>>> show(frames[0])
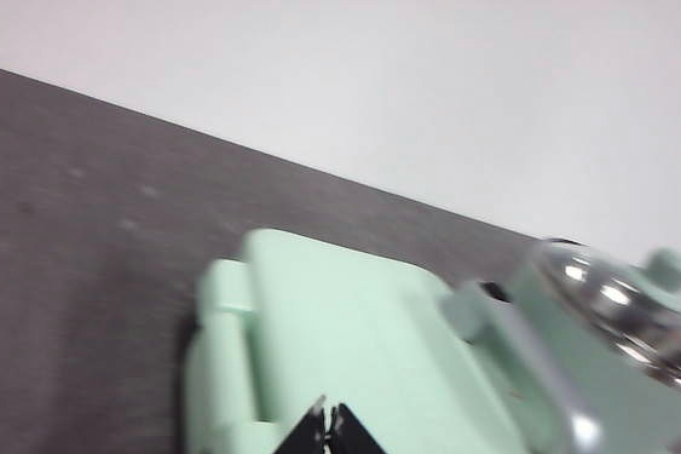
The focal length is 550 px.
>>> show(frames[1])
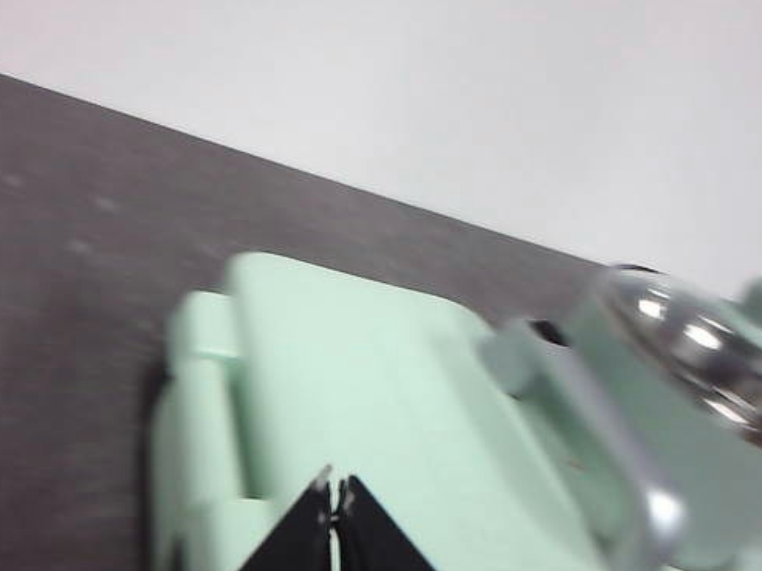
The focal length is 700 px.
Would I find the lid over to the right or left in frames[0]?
right
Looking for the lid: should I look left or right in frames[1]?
right
